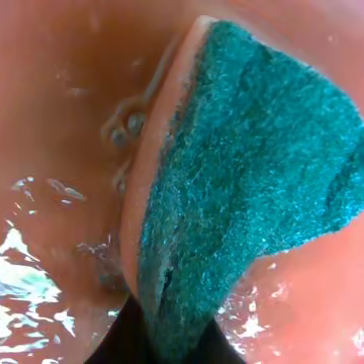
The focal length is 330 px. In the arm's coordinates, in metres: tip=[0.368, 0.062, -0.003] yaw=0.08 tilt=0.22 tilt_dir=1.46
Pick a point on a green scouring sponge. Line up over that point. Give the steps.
Green scouring sponge: pixel (246, 192)
Going straight down, the gripper lands at: (161, 299)
Offset right in the image: about 0.015 m
Offset up in the image: about 0.039 m
Image right, in the arm's axes = (cos(yaw), sin(yaw)) = (cos(0.08), sin(0.08)) = (0.997, 0.080)
Image up, in the arm's axes = (-sin(yaw), cos(yaw)) = (-0.080, 0.997)
Move = offset right * image right + offset up * image up = 0.015 * (0.997, 0.080) + 0.039 * (-0.080, 0.997) = (0.012, 0.040) m
Goal = tip + move = (0.368, 0.062) + (0.012, 0.040) = (0.380, 0.102) m
Distance to move = sqrt(0.012^2 + 0.040^2) = 0.042 m
Lined up before the move (within 0.02 m)? 0.042 >= 0.02, so no
